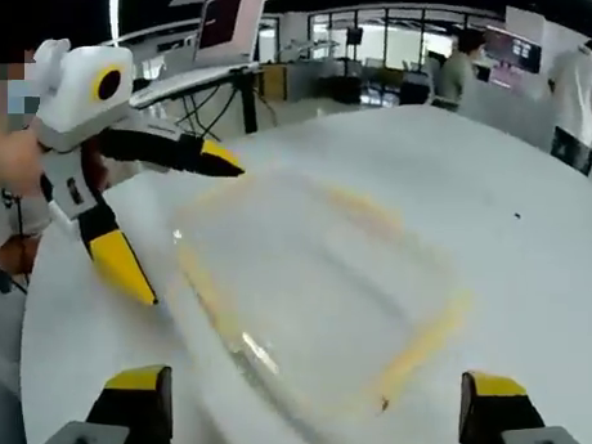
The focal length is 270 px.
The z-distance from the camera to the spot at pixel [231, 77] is 49 cm.
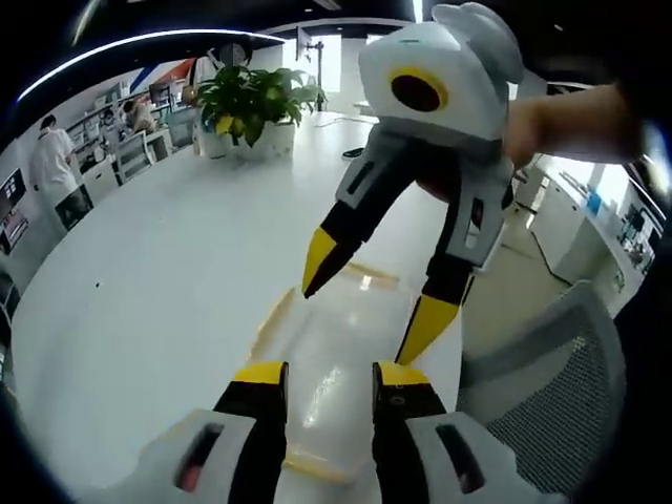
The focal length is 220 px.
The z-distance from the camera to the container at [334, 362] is 21 cm.
